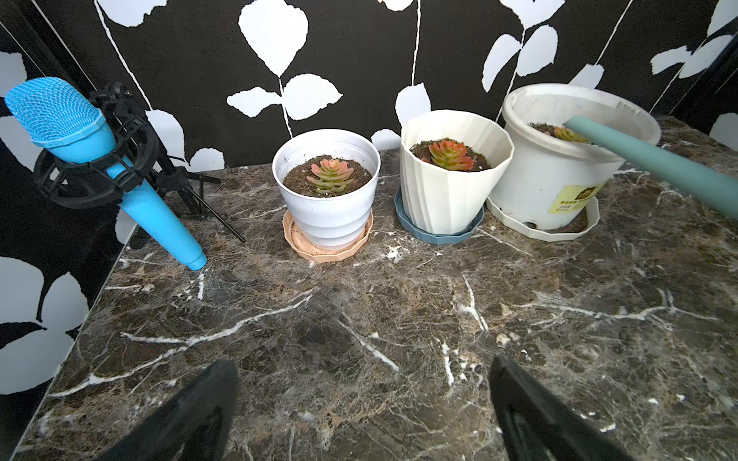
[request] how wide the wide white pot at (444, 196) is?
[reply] 117 millimetres
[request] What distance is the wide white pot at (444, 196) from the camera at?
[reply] 310 millimetres
